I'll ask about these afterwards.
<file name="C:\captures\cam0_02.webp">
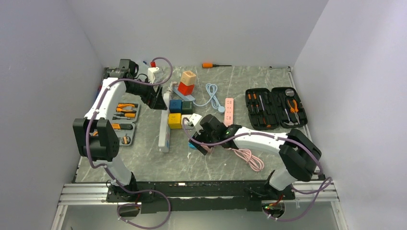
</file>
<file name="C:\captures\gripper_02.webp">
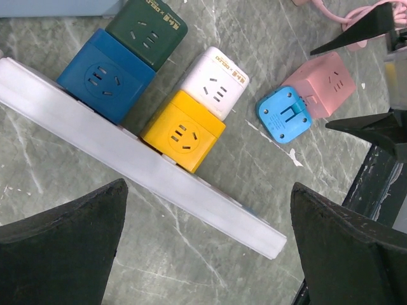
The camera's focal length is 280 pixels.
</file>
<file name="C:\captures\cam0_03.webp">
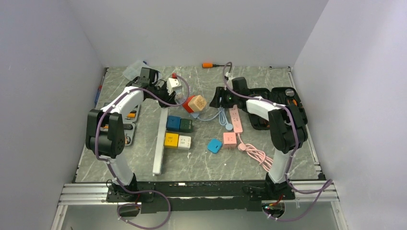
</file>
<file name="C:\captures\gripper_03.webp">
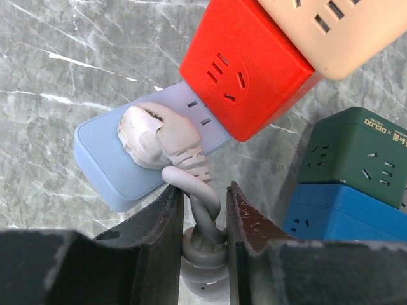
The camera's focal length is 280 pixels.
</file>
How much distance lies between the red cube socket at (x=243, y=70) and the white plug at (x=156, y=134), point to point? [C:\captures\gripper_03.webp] 51mm
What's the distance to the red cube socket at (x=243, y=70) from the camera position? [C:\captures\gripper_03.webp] 129mm
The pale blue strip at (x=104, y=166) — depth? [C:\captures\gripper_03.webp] 122mm
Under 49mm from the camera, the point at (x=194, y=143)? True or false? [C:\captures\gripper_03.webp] false
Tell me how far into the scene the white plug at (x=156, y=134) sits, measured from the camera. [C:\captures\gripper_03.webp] 119mm
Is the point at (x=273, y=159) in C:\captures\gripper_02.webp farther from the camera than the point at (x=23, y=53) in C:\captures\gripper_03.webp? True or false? true
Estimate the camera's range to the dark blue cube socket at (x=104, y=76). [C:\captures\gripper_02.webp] 236mm
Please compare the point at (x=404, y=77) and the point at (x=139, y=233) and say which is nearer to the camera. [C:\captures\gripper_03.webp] the point at (x=139, y=233)
